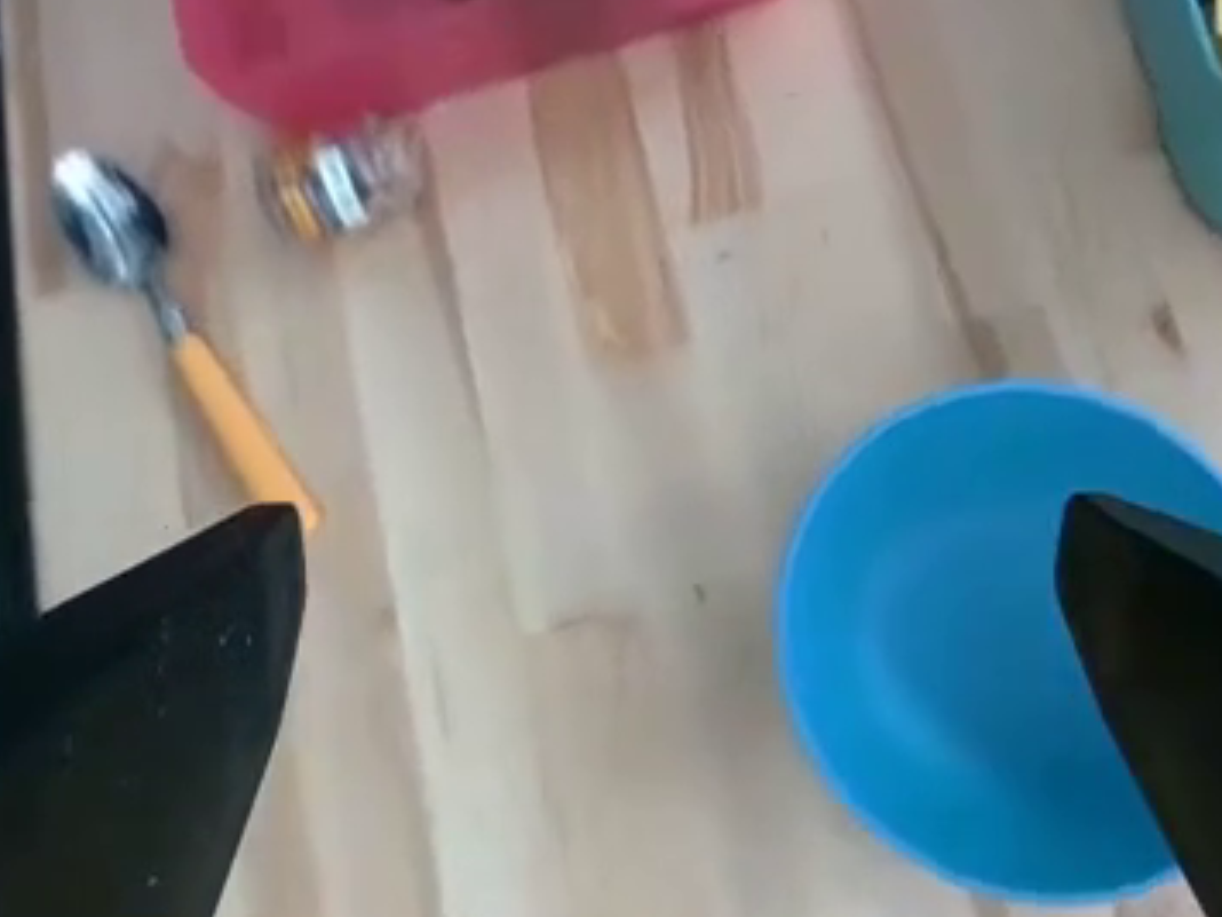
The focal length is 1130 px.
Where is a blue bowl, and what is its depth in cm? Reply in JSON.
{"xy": [969, 633], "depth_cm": 38.7}
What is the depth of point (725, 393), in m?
0.429
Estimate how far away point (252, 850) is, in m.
0.404
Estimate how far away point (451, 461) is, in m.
0.435
